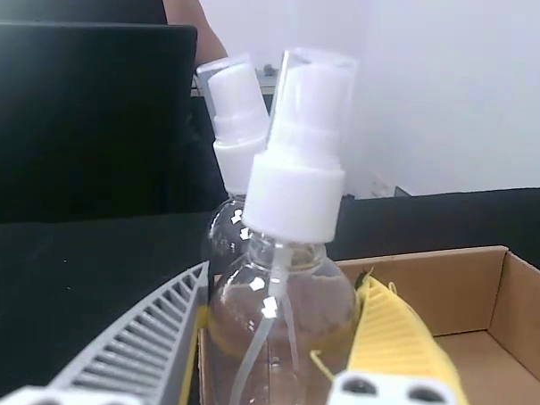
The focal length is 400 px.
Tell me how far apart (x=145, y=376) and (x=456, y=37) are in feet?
4.099

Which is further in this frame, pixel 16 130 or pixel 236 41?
pixel 236 41

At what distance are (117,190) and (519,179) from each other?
85.9 cm

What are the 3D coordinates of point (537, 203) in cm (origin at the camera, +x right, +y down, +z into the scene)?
(28.0, 0.1, 43.4)

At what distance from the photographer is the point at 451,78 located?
1.141 m

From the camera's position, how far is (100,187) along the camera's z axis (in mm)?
613

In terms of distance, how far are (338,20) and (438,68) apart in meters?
0.583

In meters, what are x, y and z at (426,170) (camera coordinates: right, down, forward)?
(0.488, -0.099, 1.287)

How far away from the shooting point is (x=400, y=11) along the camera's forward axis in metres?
1.358

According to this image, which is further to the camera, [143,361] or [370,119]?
[370,119]

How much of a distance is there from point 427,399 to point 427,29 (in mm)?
1353

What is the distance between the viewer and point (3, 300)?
26.4 cm

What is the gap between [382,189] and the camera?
1575mm

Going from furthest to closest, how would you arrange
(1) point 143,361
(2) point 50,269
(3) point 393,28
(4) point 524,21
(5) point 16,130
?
(3) point 393,28 > (4) point 524,21 > (5) point 16,130 > (2) point 50,269 > (1) point 143,361

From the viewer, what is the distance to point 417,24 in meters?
1.272

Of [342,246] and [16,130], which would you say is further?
[16,130]

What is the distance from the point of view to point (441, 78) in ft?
3.872

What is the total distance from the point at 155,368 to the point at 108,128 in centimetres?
55.9

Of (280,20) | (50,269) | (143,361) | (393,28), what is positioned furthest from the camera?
(280,20)

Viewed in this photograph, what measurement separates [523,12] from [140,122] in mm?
855

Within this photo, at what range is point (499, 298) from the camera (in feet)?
0.698

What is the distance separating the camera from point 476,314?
220mm

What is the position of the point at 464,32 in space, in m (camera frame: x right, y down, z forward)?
(0.509, -0.445, 1.074)
